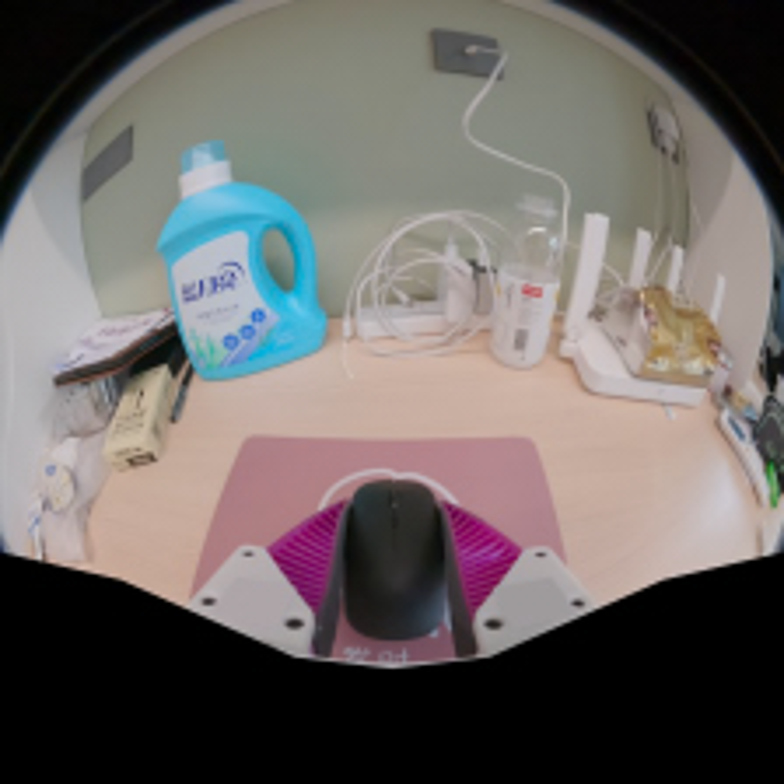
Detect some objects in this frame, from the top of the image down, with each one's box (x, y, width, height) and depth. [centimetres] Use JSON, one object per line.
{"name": "blue detergent bottle", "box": [158, 140, 168, 242], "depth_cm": 29.0}
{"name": "clear plastic bottle", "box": [490, 196, 70, 172], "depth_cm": 25.4}
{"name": "white cable", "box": [343, 210, 151, 147], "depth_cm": 37.7}
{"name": "white power strip", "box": [357, 301, 133, 39], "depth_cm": 36.3}
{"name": "pink mouse pad", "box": [192, 438, 375, 227], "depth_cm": 22.4}

